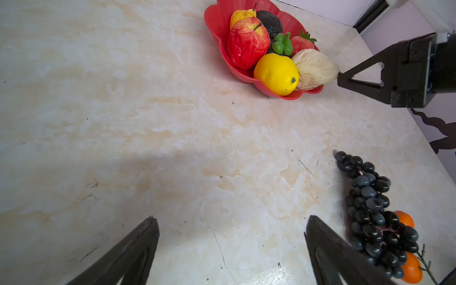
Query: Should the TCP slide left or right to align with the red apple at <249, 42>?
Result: Should be right.
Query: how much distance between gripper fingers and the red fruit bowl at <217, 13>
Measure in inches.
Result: The gap is 12.5 in.
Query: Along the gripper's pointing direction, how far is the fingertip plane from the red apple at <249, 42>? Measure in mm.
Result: 231 mm ahead.
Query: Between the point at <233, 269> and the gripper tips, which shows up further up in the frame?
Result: In the frame, the gripper tips appear further up.
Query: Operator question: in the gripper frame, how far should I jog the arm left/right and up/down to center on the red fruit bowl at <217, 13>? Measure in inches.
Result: The gripper should go 0.9 in left and 5.6 in up.
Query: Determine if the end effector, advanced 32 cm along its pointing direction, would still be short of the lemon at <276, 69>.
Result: No
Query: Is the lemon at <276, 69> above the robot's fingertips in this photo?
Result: Yes.
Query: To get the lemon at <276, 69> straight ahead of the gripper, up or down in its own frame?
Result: In the tool frame, pointing straight at the lemon at <276, 69> requires the gripper to move up.
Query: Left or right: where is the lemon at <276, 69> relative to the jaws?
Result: The answer is right.
